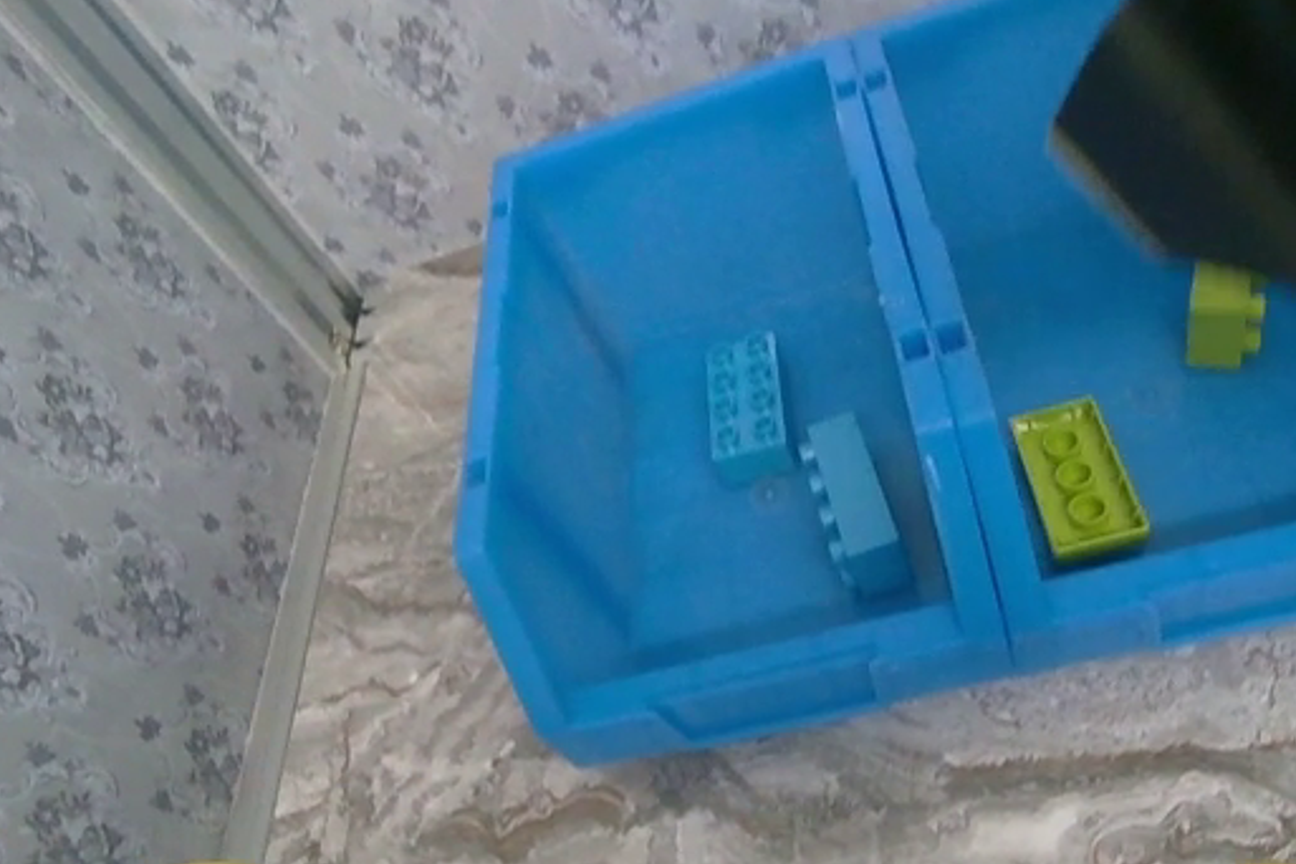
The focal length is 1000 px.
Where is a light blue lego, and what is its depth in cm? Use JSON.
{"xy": [862, 539], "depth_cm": 34.8}
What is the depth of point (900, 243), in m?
0.308
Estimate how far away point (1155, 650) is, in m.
0.306
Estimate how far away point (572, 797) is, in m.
0.369
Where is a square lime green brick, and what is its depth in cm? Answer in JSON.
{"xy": [1087, 506], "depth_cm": 34.9}
